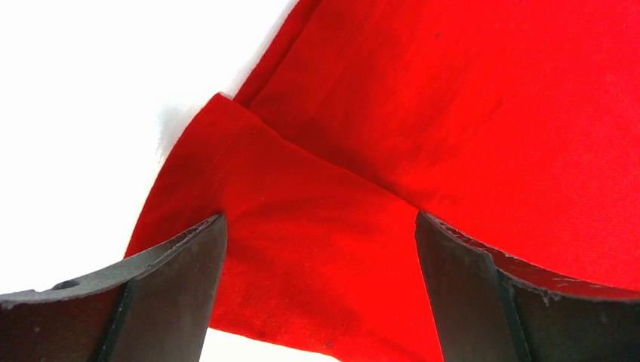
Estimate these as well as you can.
If we only count the gripper's forward direction, how far is the red cloth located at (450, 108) from the fingertips? Measure in cm. 4.9
left or right of the gripper, the red cloth? right
